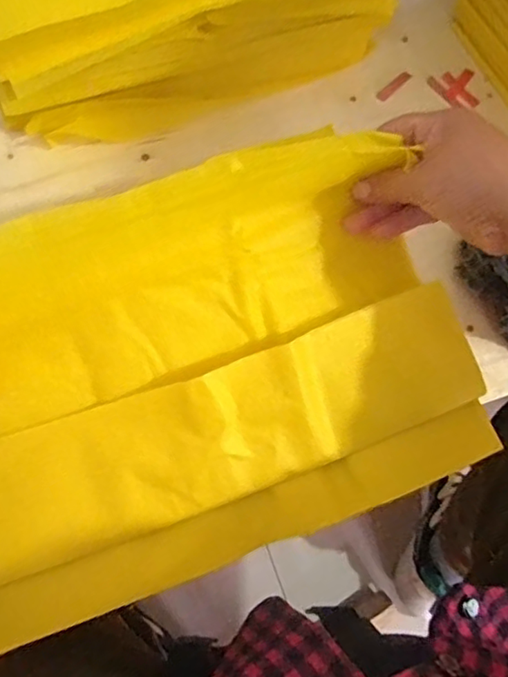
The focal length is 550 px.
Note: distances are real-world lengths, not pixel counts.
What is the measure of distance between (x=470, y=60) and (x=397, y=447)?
1.445 feet

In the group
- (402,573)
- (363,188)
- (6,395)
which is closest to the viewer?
(6,395)

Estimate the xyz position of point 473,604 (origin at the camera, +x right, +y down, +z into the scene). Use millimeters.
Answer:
(145, 179, 402)

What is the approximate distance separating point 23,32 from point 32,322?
229mm

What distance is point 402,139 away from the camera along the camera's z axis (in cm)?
34.9

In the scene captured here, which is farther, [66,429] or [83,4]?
[83,4]

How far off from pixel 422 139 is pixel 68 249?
228 millimetres

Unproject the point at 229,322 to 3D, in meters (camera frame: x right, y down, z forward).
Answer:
(-0.017, -0.011, 0.355)

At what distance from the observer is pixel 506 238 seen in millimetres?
329

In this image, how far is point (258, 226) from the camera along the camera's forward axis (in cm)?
35.5

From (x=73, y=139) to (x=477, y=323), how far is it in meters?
0.399

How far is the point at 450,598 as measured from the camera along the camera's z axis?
0.398 metres

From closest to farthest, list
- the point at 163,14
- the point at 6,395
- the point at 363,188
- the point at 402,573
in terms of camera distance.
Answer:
the point at 6,395 → the point at 363,188 → the point at 163,14 → the point at 402,573

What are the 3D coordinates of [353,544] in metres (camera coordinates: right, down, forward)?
(0.137, 0.295, 0.826)

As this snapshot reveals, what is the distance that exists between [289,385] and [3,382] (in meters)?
0.180

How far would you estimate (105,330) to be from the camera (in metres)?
0.340

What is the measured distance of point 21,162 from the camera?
0.486 meters

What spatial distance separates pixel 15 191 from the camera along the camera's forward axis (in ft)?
1.573

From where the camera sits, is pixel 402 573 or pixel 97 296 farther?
pixel 402 573

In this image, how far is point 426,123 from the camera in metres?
0.347

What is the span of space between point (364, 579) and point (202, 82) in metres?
0.683

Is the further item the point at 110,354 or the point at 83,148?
the point at 83,148

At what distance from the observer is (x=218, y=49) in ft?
1.575
